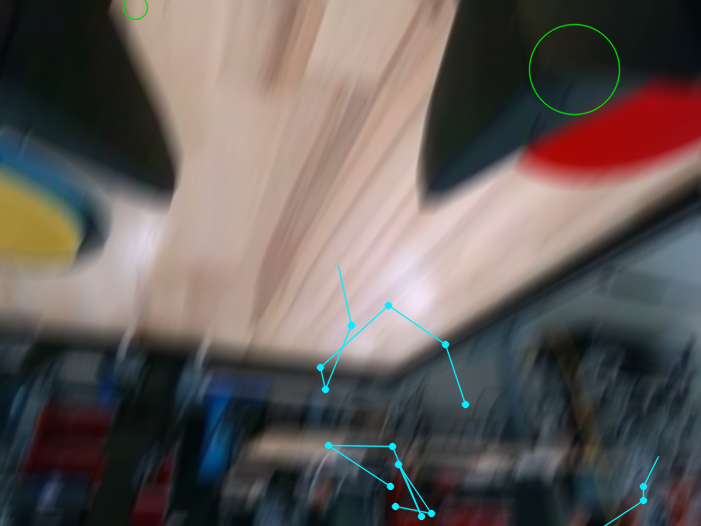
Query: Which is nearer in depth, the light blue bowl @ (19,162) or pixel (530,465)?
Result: The light blue bowl @ (19,162)
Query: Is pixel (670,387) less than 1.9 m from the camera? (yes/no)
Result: No
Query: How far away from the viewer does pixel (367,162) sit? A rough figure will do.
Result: 0.3 m
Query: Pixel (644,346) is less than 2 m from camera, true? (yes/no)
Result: No
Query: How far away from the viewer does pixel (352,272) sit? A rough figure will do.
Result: 0.5 m
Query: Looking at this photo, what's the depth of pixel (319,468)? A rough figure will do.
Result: 2.6 m
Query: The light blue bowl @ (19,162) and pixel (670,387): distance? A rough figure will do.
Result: 3.5 m
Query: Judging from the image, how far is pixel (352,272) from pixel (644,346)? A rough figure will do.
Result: 3.3 m
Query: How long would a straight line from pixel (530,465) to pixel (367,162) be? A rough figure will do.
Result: 2.6 m
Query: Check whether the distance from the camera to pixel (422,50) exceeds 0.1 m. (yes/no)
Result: Yes
